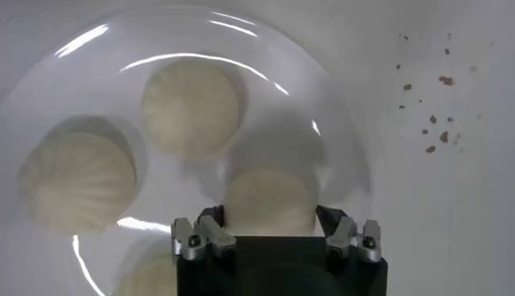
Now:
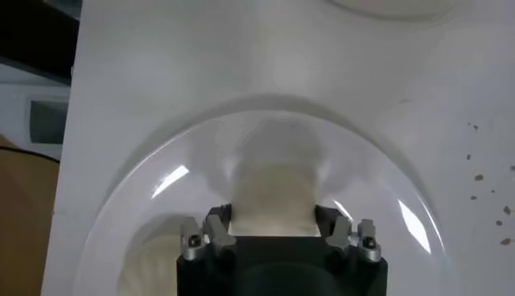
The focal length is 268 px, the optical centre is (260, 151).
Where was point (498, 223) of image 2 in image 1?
[424, 132]
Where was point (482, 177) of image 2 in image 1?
[411, 86]
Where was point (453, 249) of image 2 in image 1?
[380, 158]
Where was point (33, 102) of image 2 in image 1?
out of view
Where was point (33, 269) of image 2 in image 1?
out of view
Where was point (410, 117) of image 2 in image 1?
[341, 25]
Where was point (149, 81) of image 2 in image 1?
out of view
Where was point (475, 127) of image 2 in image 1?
[406, 37]
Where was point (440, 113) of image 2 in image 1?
[371, 22]
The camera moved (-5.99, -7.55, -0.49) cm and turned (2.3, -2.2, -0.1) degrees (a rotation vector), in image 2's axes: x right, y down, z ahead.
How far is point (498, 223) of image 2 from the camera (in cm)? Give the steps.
Match in image 1: (424, 132)
Lens distortion: small
With the camera's turn undone = (424, 132) rotated by (-2.3, 2.2, 0.1) degrees = (438, 143)
Parallax in y = 143 − 223 = -80 px
Pixels from centre = 143 − 151 = -8 px
Depth = (focal length × move down − pixels from centre × move ahead) ÷ parallax = (268 × (-7.55) − (-8) × (-0.49)) ÷ (-80) = (-2023.4 − 3.92) ÷ (-80) = -2027.32 ÷ (-80) = 25.3 cm
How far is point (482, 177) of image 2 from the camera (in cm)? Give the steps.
Match in image 1: (411, 86)
Lens distortion: small
With the camera's turn undone = (411, 86) rotated by (-2.3, 2.2, 0.1) degrees = (424, 96)
Parallax in y = 96 − 177 = -81 px
Pixels from centre = 96 − 151 = -55 px
Depth = (focal length × move down − pixels from centre × move ahead) ÷ parallax = (268 × (-7.55) − (-55) × (-0.49)) ÷ (-81) = (-2023.4 − 26.95) ÷ (-81) = -2050.35 ÷ (-81) = 25.3 cm
